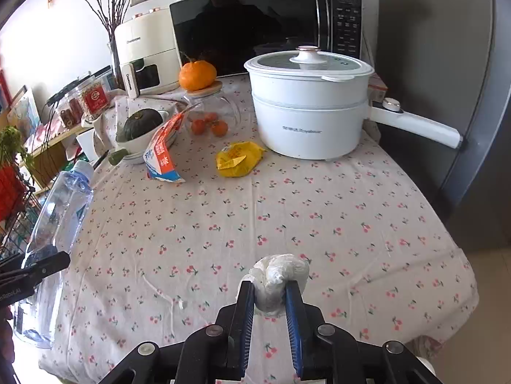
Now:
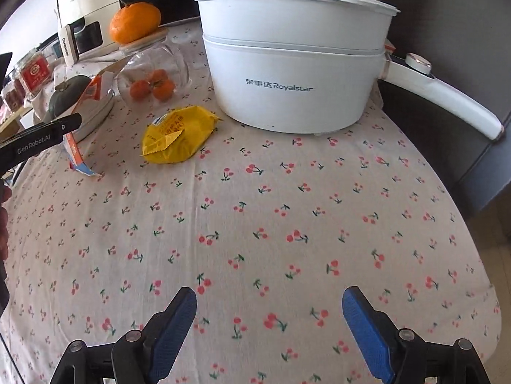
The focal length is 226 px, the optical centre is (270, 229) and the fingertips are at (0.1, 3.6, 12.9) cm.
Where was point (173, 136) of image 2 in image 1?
[239, 159]
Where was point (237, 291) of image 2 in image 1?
[282, 243]
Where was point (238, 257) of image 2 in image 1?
[282, 226]
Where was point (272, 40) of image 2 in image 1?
[296, 104]
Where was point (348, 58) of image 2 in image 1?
[341, 111]
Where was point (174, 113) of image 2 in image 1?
[235, 145]
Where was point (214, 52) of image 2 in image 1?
[261, 107]
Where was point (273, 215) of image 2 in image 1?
[302, 205]
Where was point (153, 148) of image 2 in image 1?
[225, 165]
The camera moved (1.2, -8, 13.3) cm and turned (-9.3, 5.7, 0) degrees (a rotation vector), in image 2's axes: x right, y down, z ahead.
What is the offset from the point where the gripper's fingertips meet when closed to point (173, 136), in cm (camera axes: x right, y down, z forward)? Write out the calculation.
In image 1: (239, 159)
Lens distortion: too large to triangulate
Estimated depth ≈ 20.1 cm
Right of the camera ≈ -9.9 cm
Down from the camera ≈ -9.5 cm
From the fingertips = (right, down, depth) − fingertips = (-9.9, -9.5, 20.1) − (0.1, 3.6, 12.9) = (-10.0, -13.1, 7.2) cm
Is that point where the fingertips would close? no
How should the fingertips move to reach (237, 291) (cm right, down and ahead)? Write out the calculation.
In image 1: (282, 243)
Lens distortion: small
Corrected for the turn = (282, 243) rotated by (9.3, -5.7, 0) degrees = (259, 206)
Shift in y = 206 − 291 = -85 px
Pixels from centre = 206 − 229 = -23 px
Depth = (focal length × move down − pixels from centre × move ahead) ÷ shift = (226 × (-8) − (-23) × 13.3) ÷ (-85) = (-1808 − (-305.9)) ÷ (-85) = -1502.1 ÷ (-85) = 17.7 cm
Right of the camera ≈ -2.6 cm
Down from the camera ≈ 5.0 cm
From the fingertips = (right, down, depth) − fingertips = (-2.6, 5.0, 17.7) − (0.1, 3.6, 12.9) = (-2.7, 1.4, 4.8) cm
Is that point where the fingertips would close? no
